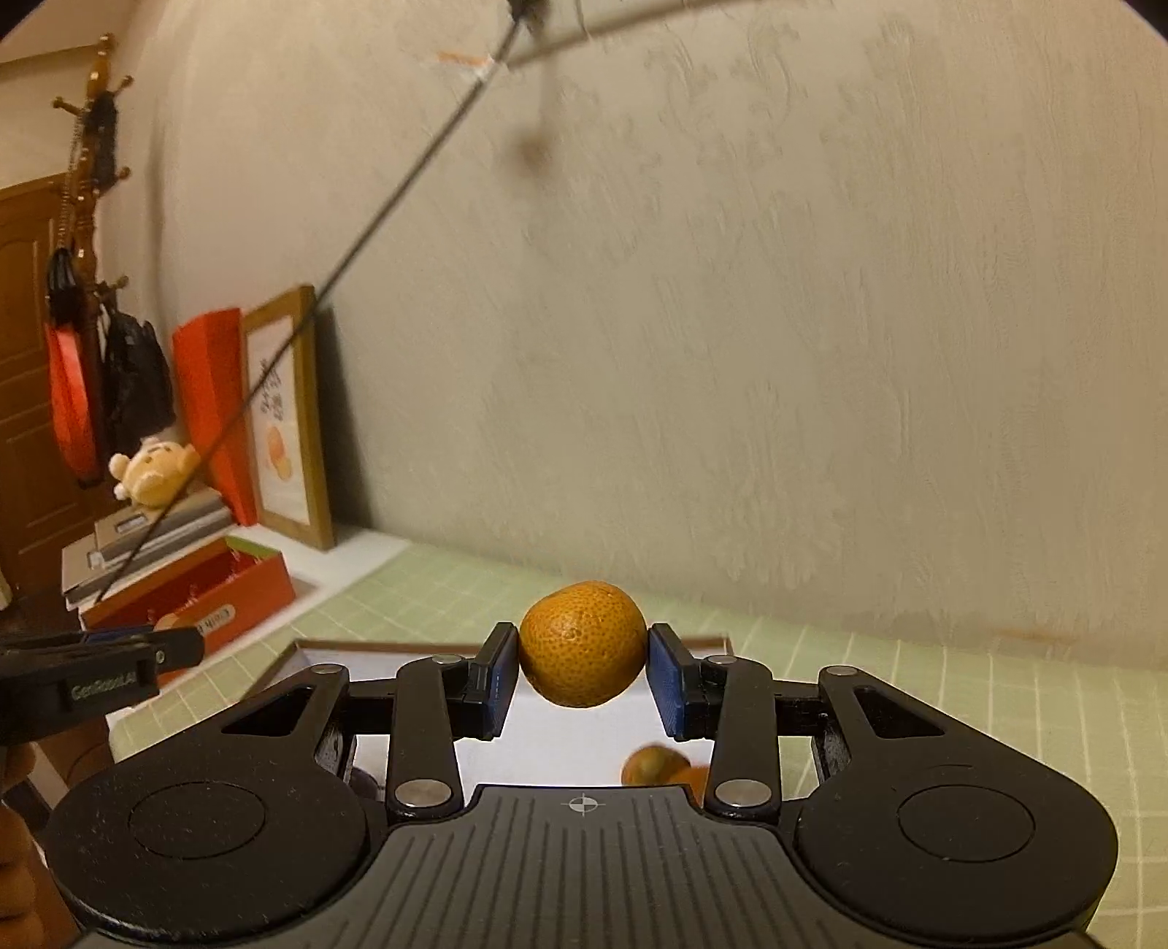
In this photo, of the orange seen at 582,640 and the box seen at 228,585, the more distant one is the box.
